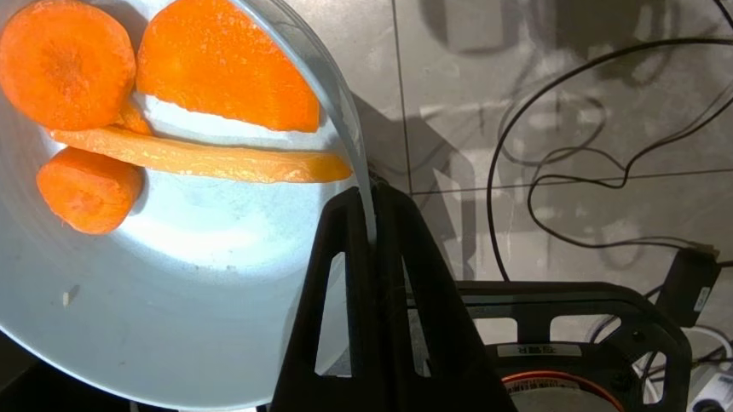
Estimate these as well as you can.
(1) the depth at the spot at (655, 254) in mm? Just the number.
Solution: 856
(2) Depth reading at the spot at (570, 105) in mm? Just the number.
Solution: 761
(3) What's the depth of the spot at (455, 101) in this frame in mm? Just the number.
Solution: 766
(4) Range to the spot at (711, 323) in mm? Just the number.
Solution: 903
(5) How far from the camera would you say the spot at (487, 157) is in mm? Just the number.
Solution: 799
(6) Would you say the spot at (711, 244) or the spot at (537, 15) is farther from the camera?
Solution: spot at (711, 244)
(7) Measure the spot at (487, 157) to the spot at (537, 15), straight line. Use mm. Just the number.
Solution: 195
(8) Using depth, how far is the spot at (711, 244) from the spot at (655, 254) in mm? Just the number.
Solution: 76
